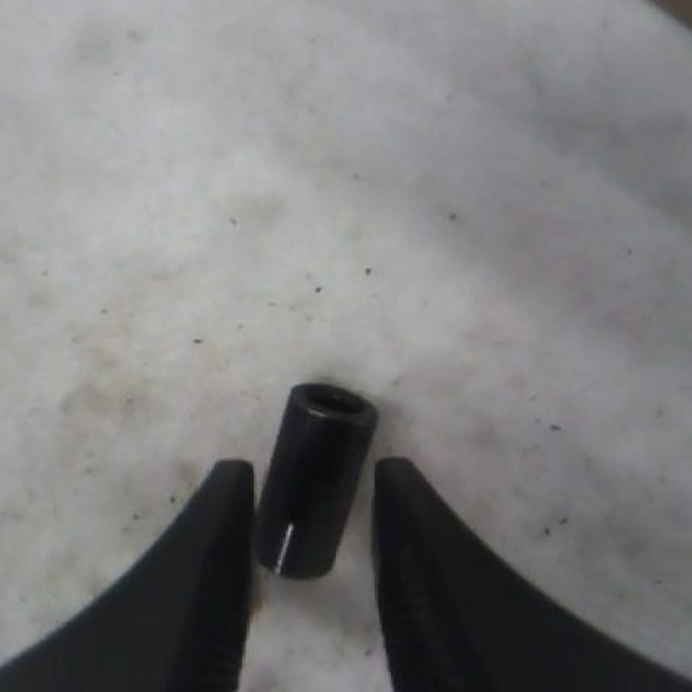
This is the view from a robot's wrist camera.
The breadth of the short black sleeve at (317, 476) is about 17 mm.
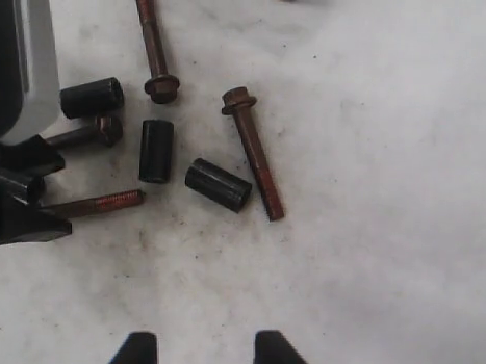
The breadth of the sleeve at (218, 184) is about 17 mm.
